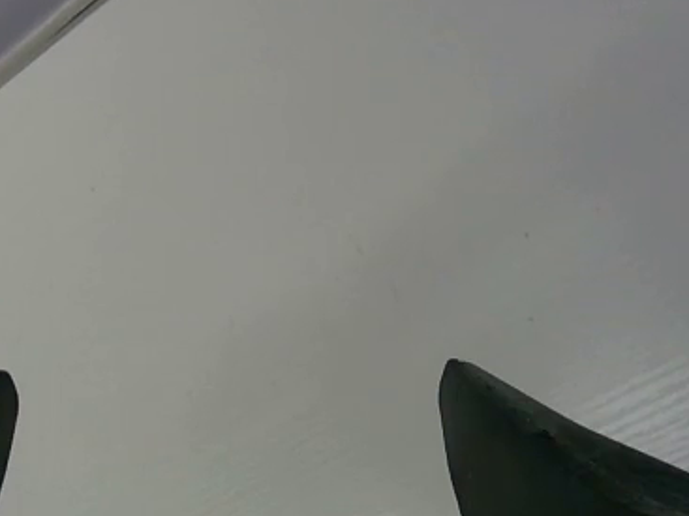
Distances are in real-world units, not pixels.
the spot at pixel 55,346 ↔ the spot at pixel 554,471 distance:
362 millimetres
the spot at pixel 201,23 ↔ the spot at pixel 269,351 distance:
215 millimetres
the spot at pixel 616,19 ↔ the spot at pixel 38,488 distance:
371 millimetres
